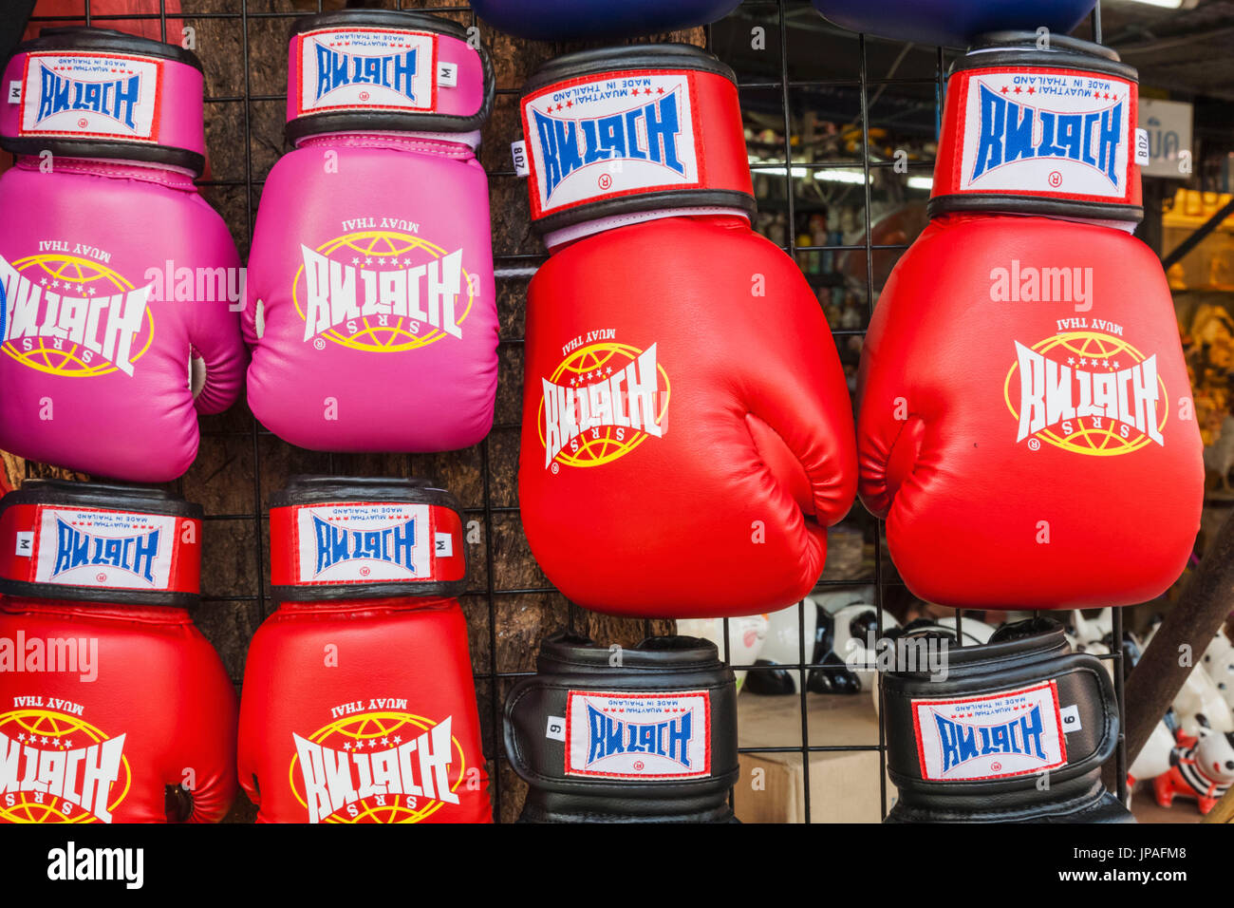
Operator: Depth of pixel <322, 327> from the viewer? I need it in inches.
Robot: 26.5 in
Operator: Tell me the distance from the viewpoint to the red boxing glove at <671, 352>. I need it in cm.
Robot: 65.7 cm
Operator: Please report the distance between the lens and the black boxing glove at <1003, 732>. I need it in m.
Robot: 0.664 m
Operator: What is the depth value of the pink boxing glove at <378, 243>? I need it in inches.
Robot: 26.7 in
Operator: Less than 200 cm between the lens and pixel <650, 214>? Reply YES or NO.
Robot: YES
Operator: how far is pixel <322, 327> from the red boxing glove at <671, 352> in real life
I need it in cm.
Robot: 16.6 cm
